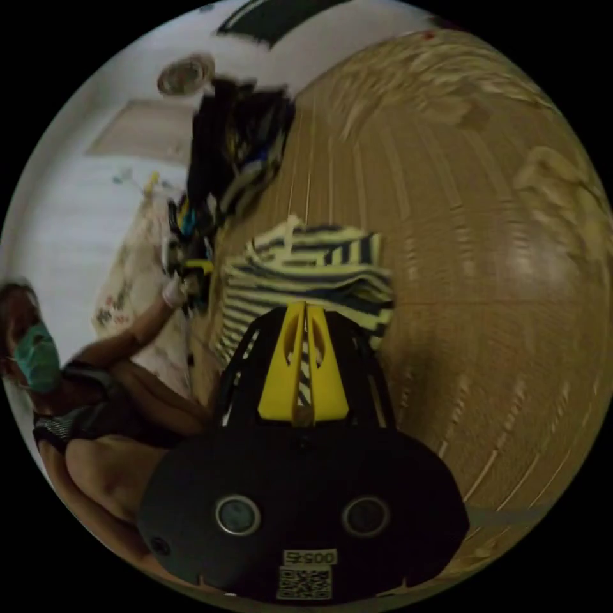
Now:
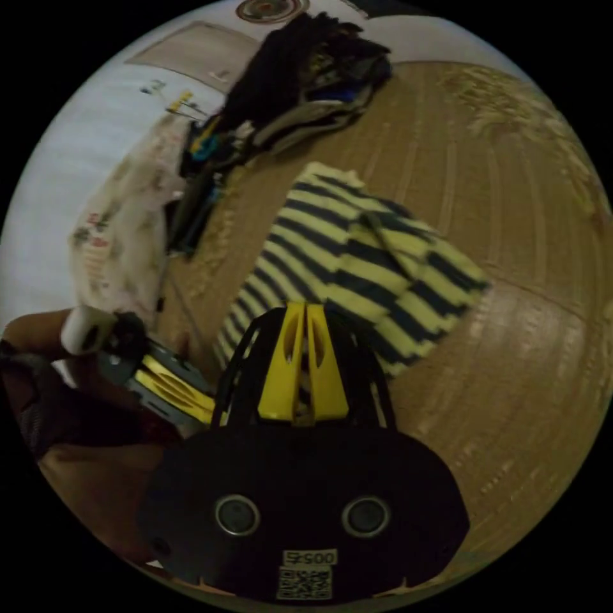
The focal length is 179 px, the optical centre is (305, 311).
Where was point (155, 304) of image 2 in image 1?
[186, 360]
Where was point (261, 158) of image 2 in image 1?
[231, 219]
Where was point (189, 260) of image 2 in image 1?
[204, 313]
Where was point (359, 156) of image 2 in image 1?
[283, 199]
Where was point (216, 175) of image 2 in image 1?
[205, 240]
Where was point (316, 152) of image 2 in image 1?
[261, 207]
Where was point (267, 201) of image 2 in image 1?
[242, 252]
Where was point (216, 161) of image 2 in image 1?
[200, 230]
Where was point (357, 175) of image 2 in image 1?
[283, 215]
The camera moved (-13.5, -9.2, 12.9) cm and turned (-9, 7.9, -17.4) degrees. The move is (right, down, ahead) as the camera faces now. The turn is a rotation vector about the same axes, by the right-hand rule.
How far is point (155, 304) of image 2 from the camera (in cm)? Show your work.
Same point in image 1: (186, 360)
Lens distortion: too large to triangulate
Depth by eye ~ 140.4 cm
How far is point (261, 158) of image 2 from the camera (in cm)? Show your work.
Same point in image 1: (231, 219)
Lens distortion: too large to triangulate
Depth by eye ~ 62.3 cm
